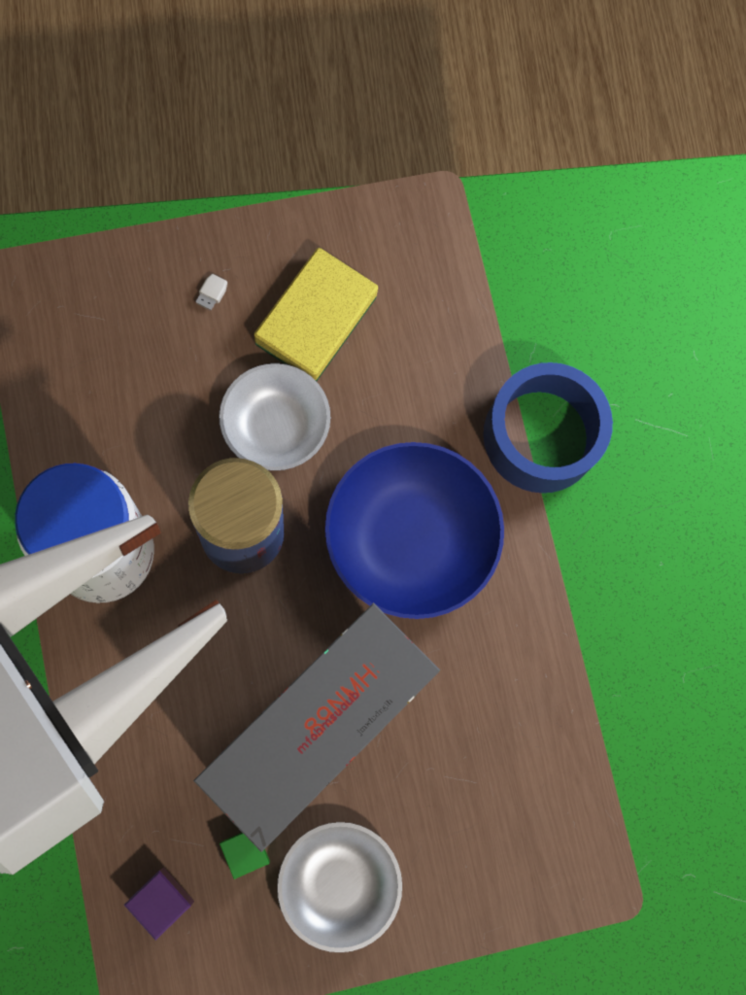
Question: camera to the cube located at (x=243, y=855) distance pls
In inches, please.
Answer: 36.3

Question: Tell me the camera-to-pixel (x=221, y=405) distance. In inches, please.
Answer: 39.2

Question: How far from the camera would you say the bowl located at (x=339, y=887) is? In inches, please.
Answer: 37.1

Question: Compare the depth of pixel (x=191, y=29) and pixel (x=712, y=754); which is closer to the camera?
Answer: pixel (x=712, y=754)

